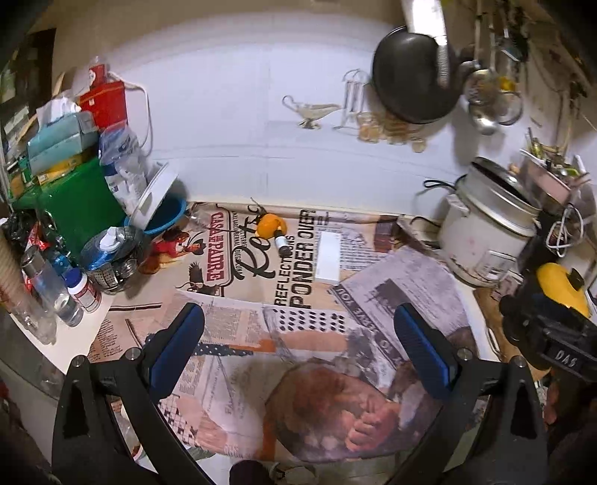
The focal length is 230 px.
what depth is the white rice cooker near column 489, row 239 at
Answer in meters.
0.378 m
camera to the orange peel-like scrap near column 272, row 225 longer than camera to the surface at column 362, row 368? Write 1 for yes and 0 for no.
1
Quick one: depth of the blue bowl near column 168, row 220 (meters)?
0.519 m
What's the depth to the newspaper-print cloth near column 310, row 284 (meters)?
0.461 m
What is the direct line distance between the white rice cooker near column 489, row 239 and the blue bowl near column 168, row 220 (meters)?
0.767 m
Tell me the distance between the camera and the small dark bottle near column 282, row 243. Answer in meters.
0.515 m
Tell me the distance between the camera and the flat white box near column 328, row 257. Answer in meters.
0.502 m
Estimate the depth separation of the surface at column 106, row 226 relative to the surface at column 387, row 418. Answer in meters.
0.168 m
